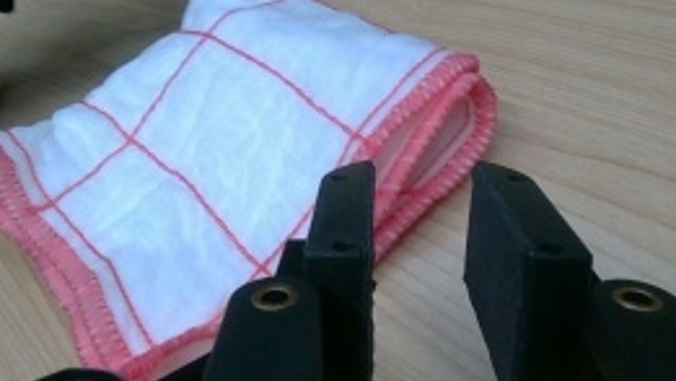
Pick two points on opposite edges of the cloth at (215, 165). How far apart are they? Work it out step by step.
Actual size ≈ 14.0 cm
Opposite edges: (41, 274), (419, 39)
Apparent size = √((419 - 41)² + (274 - 39)²) = 445 px
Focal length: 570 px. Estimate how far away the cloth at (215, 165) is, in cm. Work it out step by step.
Depth = focal length × actual size / apparent size = 570 × 14.0 / 445 = 17.9 cm
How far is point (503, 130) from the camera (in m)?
0.185
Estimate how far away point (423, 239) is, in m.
0.165
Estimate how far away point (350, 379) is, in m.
0.078
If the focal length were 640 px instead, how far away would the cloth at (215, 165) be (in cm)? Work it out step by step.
Depth = focal length × actual size / apparent size = 640 × 14.0 / 445 = 20.1 cm
